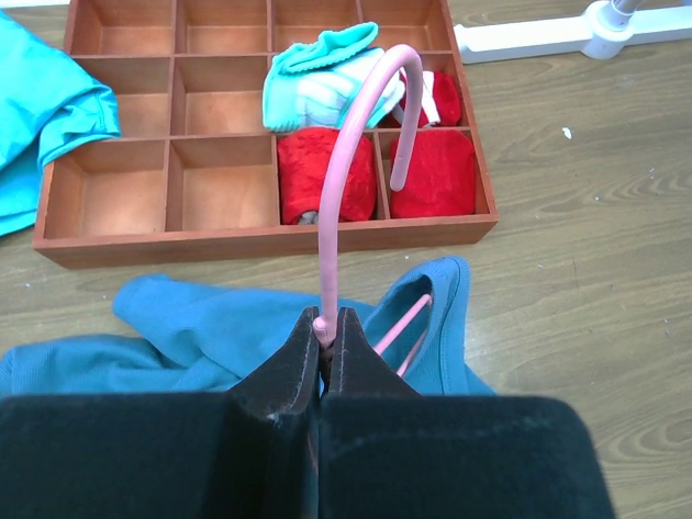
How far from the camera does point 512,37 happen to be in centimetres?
44.9

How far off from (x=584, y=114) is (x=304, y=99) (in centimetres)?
30.7

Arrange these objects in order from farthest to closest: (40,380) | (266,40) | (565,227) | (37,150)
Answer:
(266,40) → (565,227) → (37,150) → (40,380)

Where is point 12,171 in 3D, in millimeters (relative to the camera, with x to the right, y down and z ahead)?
(-266, -70, 342)

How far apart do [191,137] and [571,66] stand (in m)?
0.411

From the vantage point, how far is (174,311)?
11.92 inches

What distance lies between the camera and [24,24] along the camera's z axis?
429 mm

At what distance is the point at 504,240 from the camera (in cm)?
39.1

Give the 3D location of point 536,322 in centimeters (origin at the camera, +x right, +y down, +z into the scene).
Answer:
(16.4, 5.4, 36.7)

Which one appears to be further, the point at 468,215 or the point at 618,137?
the point at 618,137

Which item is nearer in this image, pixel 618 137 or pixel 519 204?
pixel 519 204

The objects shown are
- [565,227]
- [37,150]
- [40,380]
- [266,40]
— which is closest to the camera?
[40,380]

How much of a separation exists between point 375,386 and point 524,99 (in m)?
0.454

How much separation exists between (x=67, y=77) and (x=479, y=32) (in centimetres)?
38.2

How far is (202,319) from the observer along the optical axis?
11.88 inches

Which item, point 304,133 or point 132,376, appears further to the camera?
point 304,133

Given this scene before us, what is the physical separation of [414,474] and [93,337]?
0.349m

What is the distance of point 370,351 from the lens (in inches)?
4.01

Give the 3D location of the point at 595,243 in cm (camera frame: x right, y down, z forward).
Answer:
(23.4, -1.5, 39.9)

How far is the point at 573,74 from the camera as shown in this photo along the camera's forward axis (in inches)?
18.42

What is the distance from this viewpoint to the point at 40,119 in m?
0.324

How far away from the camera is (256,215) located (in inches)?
14.71

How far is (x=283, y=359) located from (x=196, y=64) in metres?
0.363
